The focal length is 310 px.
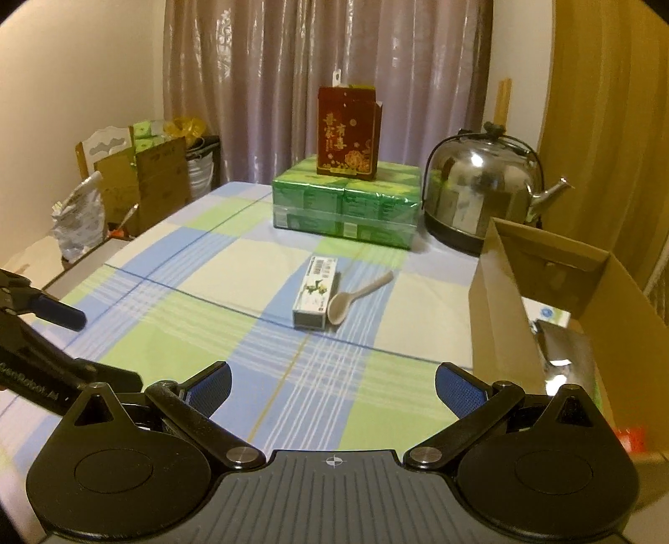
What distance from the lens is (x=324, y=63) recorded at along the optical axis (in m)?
1.23

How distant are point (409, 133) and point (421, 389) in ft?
4.44

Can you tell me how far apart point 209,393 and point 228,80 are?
180.3 centimetres

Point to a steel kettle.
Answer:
(480, 188)

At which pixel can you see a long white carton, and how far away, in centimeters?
(314, 291), 39.0 centimeters

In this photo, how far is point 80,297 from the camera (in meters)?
0.39

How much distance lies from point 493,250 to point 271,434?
0.31 meters

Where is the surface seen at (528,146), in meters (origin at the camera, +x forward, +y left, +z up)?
(0.455, -0.365, 0.267)

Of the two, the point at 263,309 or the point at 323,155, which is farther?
the point at 323,155

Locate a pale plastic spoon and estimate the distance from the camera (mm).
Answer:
[348,298], 412 mm

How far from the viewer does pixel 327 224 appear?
0.55m

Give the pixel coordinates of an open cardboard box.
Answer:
[556, 301]

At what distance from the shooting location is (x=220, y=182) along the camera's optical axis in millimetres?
1686

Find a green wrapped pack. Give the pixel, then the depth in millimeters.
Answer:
[344,201], 518 millimeters

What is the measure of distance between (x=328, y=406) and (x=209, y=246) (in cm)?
37.0

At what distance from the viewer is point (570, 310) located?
15.30 inches

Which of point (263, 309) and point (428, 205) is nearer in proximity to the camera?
point (263, 309)

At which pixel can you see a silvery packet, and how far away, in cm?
(564, 347), 22.2 cm

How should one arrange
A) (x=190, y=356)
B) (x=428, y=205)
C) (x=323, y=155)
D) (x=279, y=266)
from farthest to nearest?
(x=428, y=205) → (x=323, y=155) → (x=279, y=266) → (x=190, y=356)

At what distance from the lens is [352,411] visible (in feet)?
0.93

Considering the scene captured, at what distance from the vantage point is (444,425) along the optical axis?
269mm

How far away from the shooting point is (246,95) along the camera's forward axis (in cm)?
140.3

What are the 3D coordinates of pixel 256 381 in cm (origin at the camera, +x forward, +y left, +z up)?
(30.5, 7.7, -9.4)
